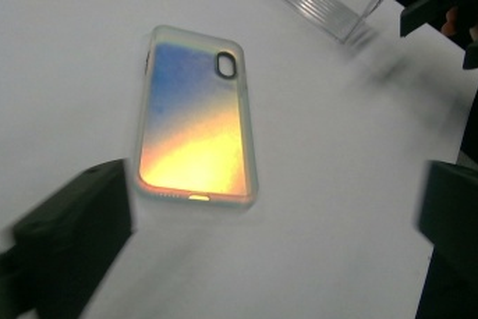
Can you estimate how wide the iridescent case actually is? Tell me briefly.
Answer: Probably around 75 millimeters.
